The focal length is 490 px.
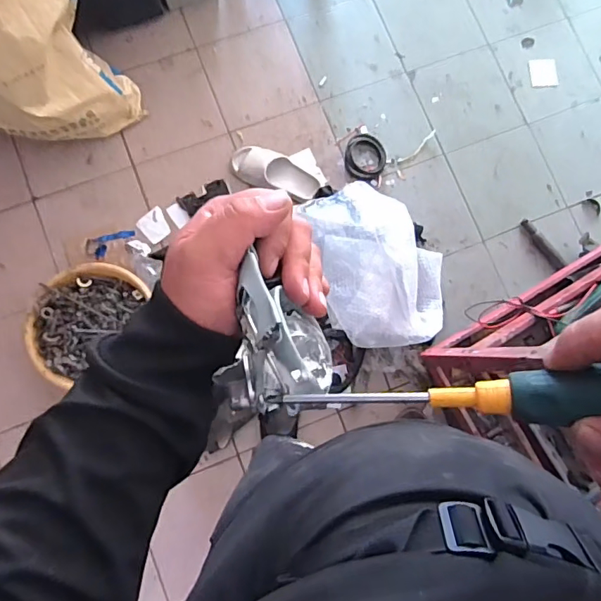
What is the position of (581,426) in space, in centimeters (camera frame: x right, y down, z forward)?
(13.4, 6.0, 22.5)

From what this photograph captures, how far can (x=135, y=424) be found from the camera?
1.007ft

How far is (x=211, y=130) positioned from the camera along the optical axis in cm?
150.8

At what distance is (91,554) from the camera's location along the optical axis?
0.292m

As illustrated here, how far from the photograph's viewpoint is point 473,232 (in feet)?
4.739

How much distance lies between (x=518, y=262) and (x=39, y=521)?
55.62 inches

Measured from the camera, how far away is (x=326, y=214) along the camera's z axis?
4.276ft

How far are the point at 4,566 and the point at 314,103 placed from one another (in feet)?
4.808

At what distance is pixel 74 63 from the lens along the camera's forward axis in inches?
50.41

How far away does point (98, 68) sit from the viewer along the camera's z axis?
4.416 ft

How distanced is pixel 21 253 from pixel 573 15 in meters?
1.869

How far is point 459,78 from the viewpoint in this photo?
4.935 feet

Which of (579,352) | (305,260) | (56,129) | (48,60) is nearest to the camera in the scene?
(579,352)

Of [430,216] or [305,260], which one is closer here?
[305,260]

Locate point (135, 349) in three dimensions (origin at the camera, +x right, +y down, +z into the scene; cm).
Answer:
(-9.9, 2.9, 31.0)

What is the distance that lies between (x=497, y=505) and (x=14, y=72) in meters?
1.332

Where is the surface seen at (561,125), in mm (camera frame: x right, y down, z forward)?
(841, -564, 1485)

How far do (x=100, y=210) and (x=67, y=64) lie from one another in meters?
0.394

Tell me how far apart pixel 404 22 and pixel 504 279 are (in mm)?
895

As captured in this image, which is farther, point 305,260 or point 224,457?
point 224,457

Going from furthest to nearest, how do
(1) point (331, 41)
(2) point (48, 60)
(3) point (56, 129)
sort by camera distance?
(1) point (331, 41)
(3) point (56, 129)
(2) point (48, 60)

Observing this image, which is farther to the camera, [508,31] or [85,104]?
[508,31]

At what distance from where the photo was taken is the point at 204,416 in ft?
1.061
